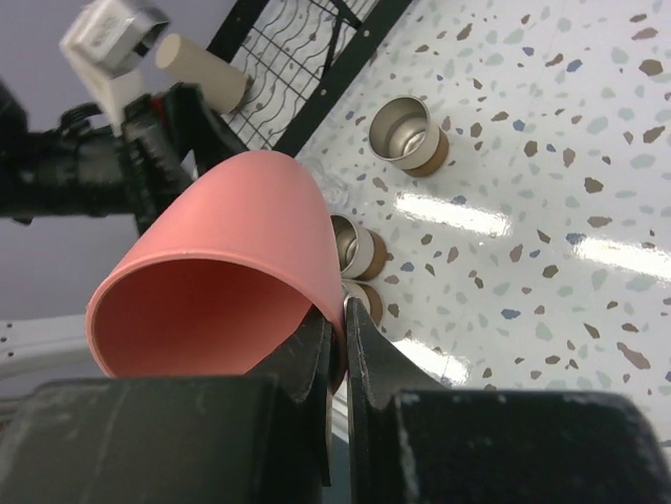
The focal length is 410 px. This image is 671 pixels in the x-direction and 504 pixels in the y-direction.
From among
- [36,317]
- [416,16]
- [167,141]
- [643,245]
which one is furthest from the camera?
[36,317]

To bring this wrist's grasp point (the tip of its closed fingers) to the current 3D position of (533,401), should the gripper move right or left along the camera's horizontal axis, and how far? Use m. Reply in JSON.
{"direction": "right", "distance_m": 0.017}

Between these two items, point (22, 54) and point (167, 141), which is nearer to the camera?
point (167, 141)

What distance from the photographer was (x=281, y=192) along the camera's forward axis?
150 mm

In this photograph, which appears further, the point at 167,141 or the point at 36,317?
the point at 36,317

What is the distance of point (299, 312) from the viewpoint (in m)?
0.177

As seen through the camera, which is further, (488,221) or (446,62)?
(446,62)

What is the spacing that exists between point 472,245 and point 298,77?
1.309ft

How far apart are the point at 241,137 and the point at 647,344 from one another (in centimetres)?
64.1

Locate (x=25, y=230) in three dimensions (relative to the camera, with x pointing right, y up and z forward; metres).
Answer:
(-0.517, 0.045, 0.662)

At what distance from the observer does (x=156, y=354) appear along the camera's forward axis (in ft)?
0.481

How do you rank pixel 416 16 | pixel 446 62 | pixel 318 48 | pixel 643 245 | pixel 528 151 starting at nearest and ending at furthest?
pixel 643 245
pixel 528 151
pixel 446 62
pixel 416 16
pixel 318 48

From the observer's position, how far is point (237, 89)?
0.710m

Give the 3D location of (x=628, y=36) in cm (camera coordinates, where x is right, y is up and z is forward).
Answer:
(29.6, 23.0, 42.3)

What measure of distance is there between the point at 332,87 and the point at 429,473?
607 mm

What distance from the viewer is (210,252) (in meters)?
0.105

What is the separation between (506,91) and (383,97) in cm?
17.2

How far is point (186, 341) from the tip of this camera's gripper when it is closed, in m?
0.062

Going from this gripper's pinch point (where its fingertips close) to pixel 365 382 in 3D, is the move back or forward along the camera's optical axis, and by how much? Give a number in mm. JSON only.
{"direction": "back", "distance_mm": 74}

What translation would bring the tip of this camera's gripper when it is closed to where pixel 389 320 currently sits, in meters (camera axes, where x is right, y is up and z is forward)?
(0.060, -0.061, 0.377)

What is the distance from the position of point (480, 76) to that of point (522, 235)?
21.0cm

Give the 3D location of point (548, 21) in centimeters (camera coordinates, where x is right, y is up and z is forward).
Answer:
(23.7, 27.3, 47.1)

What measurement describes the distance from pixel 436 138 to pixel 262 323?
36.3cm

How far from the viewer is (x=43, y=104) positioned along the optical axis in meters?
0.633

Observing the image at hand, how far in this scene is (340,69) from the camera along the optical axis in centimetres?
56.5

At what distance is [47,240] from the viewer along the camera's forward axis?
69.0cm

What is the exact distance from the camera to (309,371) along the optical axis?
3.24 inches
